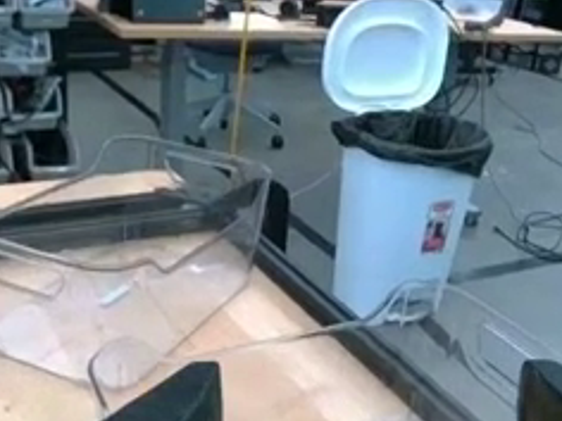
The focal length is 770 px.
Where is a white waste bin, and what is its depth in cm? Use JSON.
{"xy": [415, 155], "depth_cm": 210.0}
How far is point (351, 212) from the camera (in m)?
2.287
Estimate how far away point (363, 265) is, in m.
2.319
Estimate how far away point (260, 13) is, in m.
2.668
